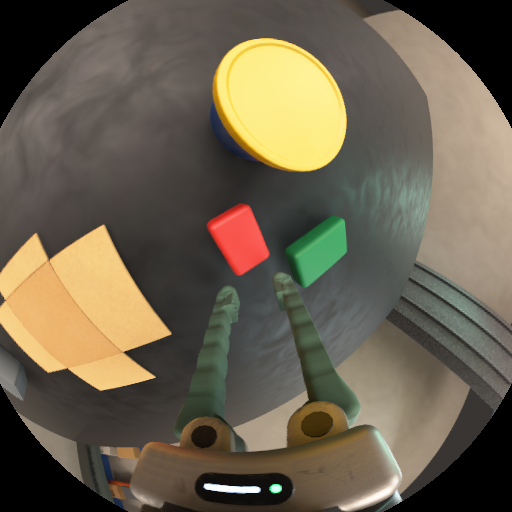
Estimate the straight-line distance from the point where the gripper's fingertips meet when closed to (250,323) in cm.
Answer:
8.3

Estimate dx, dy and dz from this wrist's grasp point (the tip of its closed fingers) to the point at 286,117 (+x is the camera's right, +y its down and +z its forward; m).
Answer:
(0.019, -0.119, -0.091)

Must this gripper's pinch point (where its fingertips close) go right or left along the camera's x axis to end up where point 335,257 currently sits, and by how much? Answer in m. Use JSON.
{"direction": "right", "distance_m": 0.107}

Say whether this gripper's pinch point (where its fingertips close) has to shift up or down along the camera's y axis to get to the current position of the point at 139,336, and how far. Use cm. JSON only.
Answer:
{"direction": "down", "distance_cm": 5.7}

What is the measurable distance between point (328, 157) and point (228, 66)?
8.9 centimetres

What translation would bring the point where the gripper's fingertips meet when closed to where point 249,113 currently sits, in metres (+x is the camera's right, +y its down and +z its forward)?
(-0.003, -0.112, -0.100)

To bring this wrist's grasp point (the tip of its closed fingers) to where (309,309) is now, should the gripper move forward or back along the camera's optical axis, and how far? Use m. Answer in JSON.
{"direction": "forward", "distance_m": 0.117}

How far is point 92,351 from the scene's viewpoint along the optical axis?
0.12 m

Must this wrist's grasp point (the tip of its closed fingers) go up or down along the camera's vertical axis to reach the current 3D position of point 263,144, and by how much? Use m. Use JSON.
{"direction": "up", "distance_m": 0.097}

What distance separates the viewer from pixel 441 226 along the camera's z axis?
1386 mm

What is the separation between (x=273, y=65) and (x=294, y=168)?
0.07 metres

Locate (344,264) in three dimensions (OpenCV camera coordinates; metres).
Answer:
(0.160, 0.015, 0.283)

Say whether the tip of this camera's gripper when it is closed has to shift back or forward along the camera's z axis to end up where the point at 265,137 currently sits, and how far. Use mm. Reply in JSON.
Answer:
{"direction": "back", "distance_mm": 90}

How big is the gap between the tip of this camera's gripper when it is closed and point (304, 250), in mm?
69

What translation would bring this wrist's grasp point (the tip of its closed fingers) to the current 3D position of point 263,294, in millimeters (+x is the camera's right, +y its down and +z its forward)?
(10, 13, 45)

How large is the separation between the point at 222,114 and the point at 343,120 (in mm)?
97

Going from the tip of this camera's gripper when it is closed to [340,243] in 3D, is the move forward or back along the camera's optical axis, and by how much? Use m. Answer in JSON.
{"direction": "forward", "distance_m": 0.038}

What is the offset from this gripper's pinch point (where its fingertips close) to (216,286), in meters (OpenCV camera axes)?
(-0.041, -0.003, 0.007)

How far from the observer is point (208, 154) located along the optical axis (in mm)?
120

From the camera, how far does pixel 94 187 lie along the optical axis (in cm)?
8.5
